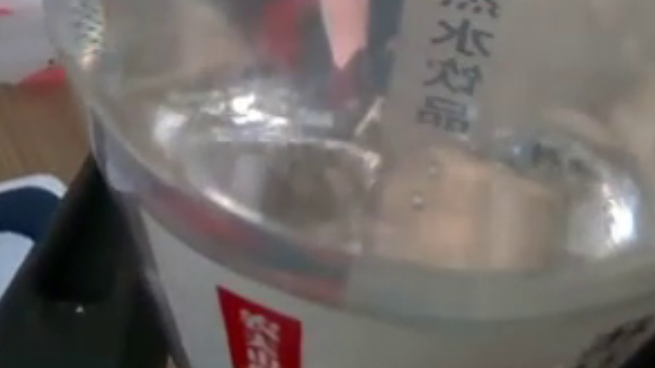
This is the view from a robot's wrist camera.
Input: From where the camera stands, is pixel (x=48, y=115) or pixel (x=16, y=10) closer? Answer in JSON.
Output: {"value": "pixel (x=16, y=10)"}
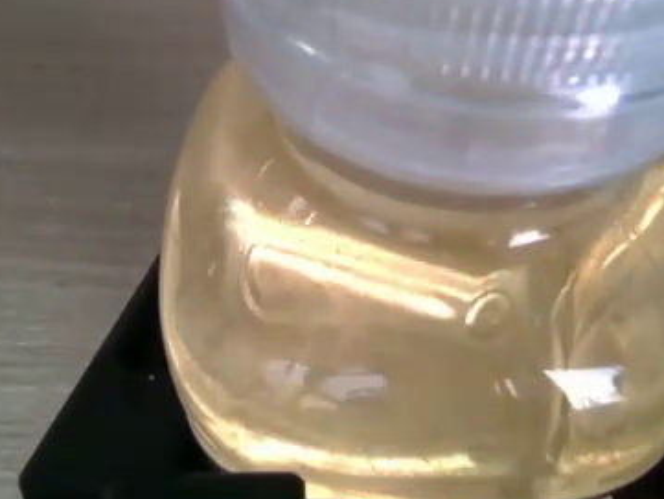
Input: From where the camera stands, is pixel (x=171, y=83) or pixel (x=24, y=391) closer? Answer in JSON.
Output: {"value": "pixel (x=24, y=391)"}
